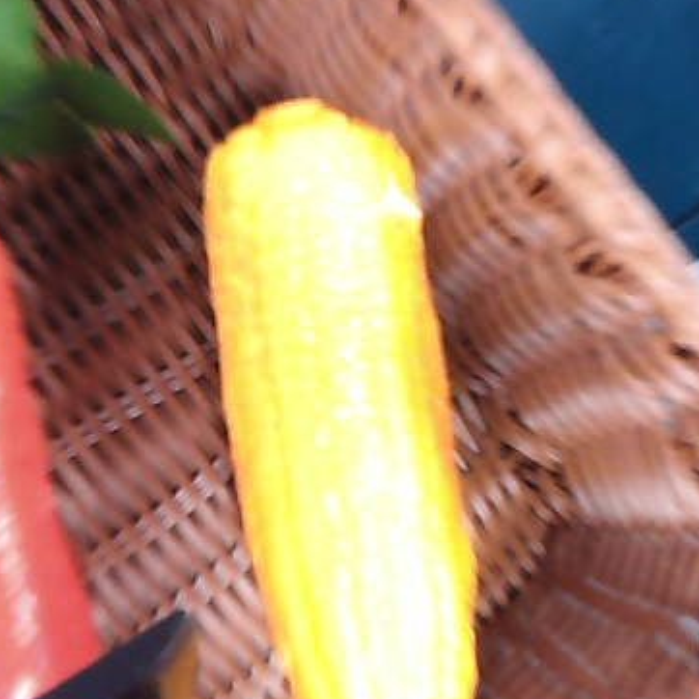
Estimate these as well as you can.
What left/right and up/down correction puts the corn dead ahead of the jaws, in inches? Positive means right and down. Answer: -0.9, -0.4
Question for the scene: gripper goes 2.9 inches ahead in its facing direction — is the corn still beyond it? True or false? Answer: False.
